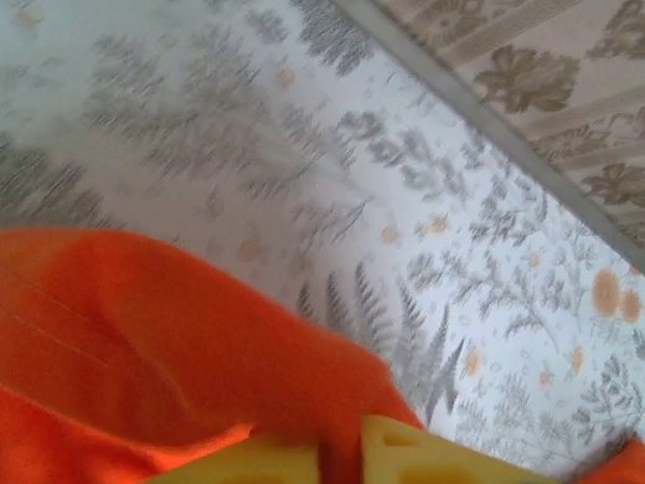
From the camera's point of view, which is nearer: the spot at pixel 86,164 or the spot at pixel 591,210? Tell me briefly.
the spot at pixel 86,164

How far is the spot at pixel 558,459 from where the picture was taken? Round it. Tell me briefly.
Its depth is about 0.36 m.

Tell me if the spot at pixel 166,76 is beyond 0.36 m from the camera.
no

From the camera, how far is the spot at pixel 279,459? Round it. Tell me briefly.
That's 0.07 m.

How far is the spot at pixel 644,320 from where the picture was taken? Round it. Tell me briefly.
Roughly 0.43 m from the viewpoint.

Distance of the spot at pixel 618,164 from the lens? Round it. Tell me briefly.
0.37 m.

